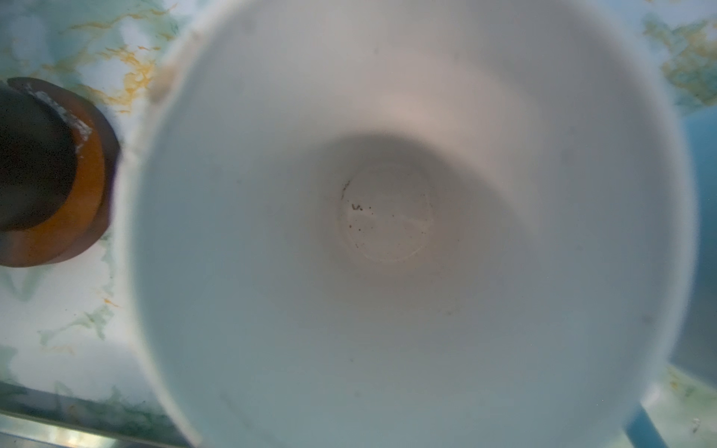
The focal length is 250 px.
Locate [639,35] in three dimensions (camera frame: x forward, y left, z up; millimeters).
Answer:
(155, -162, 107)

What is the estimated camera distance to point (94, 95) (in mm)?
164

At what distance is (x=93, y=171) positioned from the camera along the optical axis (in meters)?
0.152

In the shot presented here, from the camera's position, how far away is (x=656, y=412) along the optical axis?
15.3 centimetres

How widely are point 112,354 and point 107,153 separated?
0.121 m

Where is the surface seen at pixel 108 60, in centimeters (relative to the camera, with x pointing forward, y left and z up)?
(16.4, 17.8, 9.6)

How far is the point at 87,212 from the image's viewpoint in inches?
6.00

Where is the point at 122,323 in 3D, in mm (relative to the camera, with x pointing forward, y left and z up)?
(163, 167, -65)

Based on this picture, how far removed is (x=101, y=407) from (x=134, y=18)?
23.8cm

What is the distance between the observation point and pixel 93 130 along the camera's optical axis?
15.2 cm

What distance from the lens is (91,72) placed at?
16.4 centimetres

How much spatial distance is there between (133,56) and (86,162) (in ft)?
0.232

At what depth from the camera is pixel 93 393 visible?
0.163 metres

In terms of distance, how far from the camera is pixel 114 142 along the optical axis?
159mm

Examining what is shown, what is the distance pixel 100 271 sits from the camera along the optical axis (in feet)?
0.536
